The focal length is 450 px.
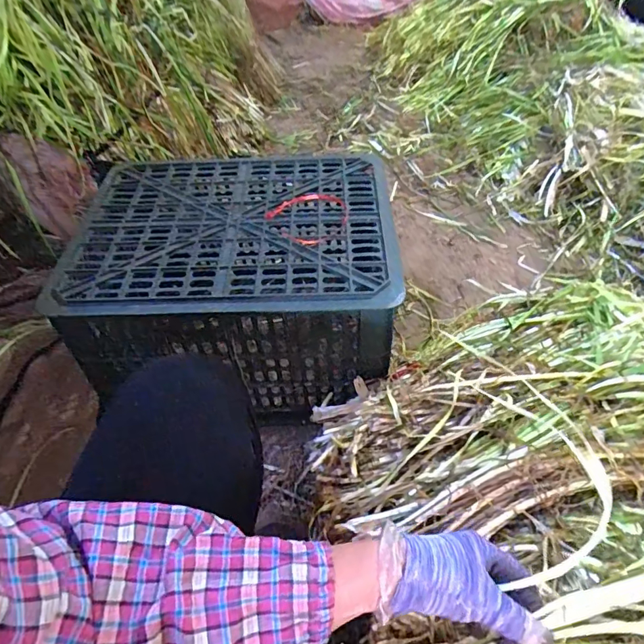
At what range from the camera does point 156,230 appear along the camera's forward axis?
2.309ft

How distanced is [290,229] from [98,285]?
28.3 cm

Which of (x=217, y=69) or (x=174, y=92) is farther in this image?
(x=217, y=69)

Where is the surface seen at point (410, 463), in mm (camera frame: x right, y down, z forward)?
(117, 187, 602)

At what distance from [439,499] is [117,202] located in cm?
66.5

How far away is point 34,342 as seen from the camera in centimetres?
96.3

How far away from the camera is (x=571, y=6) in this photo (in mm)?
1528

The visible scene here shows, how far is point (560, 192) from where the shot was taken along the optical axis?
118.6 centimetres

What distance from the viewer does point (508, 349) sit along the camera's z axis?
0.703 m

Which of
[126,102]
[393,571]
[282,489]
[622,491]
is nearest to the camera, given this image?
[393,571]

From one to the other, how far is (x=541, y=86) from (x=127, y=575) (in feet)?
4.809

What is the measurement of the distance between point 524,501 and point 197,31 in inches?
53.80

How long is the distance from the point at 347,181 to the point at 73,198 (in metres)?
0.529

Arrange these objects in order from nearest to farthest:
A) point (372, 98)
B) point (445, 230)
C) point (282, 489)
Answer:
1. point (282, 489)
2. point (445, 230)
3. point (372, 98)

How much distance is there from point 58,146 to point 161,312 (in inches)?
18.70

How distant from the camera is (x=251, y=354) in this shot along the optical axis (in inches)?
26.87

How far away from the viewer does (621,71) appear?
1.211 m

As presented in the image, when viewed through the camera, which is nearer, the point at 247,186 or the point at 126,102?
the point at 247,186

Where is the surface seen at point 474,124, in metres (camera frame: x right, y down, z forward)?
(0.467, -0.607, 1.398)

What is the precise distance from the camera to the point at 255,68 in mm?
1527

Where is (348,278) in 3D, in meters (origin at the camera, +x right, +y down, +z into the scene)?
(0.037, -0.060, 0.625)

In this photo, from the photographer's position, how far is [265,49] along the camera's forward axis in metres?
1.617
